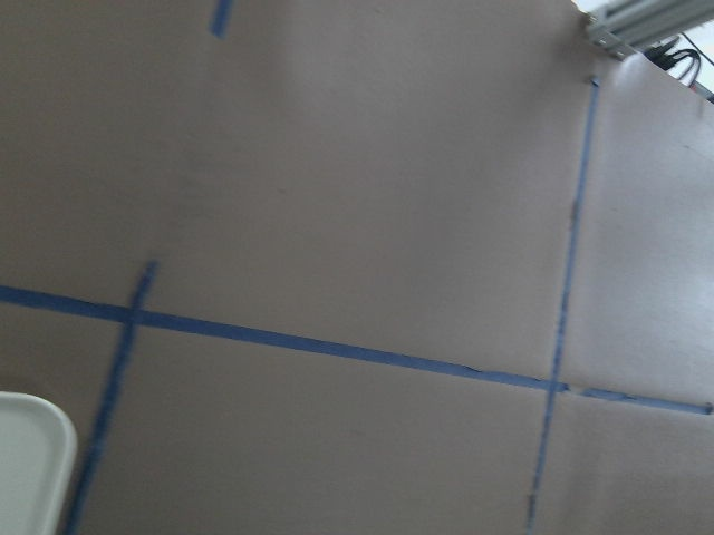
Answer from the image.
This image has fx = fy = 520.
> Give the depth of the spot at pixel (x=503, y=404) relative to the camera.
about 48.7 cm
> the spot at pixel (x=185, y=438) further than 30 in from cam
no
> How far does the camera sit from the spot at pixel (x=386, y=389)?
about 42.4 cm
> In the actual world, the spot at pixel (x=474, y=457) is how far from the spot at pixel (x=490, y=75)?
about 35.6 cm
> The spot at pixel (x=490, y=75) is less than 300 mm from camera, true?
no
